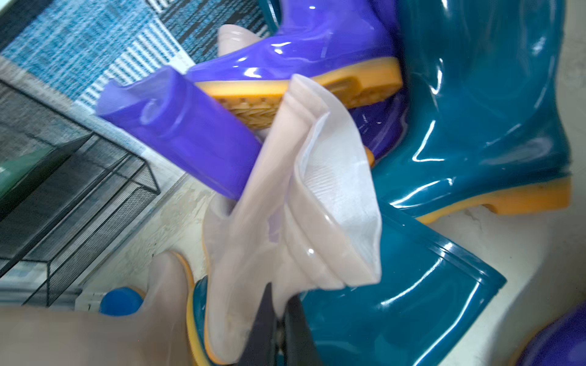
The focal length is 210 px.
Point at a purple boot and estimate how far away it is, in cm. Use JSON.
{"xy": [165, 112], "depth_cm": 13.1}
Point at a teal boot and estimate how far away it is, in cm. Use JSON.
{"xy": [483, 150], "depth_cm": 20.0}
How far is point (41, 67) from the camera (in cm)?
33.8
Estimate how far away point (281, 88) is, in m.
0.18
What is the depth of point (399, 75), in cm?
22.7
